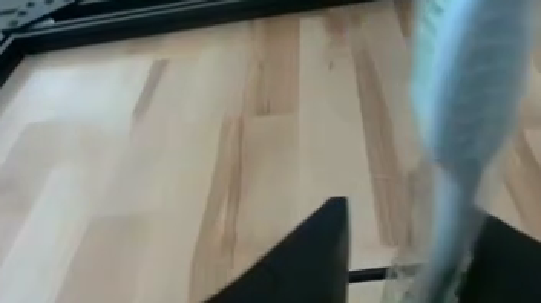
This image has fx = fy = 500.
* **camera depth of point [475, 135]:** 6.5 centimetres
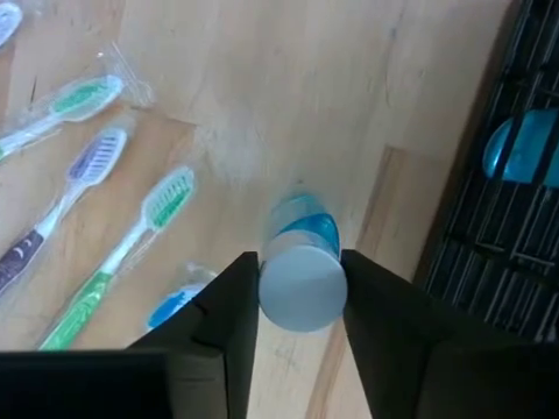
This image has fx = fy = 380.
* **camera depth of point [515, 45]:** 16.2 centimetres
